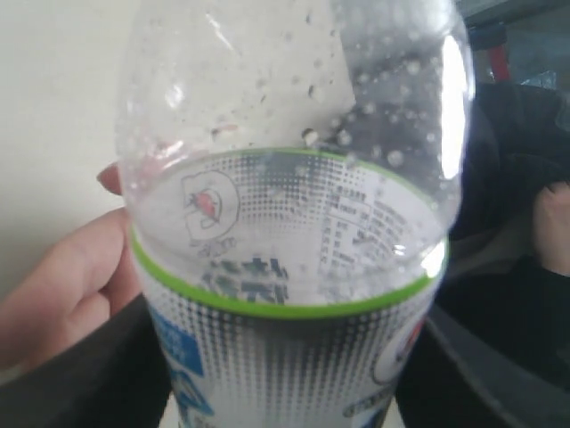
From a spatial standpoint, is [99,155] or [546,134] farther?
[546,134]

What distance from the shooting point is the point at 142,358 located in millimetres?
88

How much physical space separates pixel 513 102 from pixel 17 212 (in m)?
0.484

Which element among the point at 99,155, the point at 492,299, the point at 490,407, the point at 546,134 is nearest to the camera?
the point at 490,407

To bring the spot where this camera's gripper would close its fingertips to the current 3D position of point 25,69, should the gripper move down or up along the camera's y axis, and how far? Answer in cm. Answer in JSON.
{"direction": "up", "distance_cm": 9.1}

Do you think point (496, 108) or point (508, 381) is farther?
point (496, 108)

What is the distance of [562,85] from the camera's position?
2.405 meters

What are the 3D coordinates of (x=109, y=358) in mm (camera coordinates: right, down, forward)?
(-30, 29, 77)

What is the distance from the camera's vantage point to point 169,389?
10.6 cm

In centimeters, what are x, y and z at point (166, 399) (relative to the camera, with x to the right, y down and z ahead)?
(-2.8, 4.8, 10.4)

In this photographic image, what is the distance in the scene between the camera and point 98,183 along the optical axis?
0.232 meters

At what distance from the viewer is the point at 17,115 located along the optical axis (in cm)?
20.4

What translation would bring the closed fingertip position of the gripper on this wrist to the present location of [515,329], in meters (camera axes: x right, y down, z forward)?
(0.299, 0.144, 0.455)

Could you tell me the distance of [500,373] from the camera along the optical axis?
75 mm

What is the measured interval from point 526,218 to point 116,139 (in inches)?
19.58

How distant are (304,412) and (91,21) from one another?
24.6 cm

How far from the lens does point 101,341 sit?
0.083 metres

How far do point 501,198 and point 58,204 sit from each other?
0.472m

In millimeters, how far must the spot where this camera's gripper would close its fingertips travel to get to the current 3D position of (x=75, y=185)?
151

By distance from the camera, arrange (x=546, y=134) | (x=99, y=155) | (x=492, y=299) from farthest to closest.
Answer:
(x=492, y=299) > (x=546, y=134) > (x=99, y=155)

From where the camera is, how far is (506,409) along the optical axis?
0.208 ft

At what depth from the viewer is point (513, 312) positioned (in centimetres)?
57.3

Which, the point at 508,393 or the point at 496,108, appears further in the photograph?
the point at 496,108

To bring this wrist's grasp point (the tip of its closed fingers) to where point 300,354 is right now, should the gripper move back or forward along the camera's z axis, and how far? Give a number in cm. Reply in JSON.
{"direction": "back", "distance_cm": 5.0}

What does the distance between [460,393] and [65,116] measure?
0.715ft

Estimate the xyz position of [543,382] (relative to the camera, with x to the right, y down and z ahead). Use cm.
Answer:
(4.3, 3.1, 7.2)
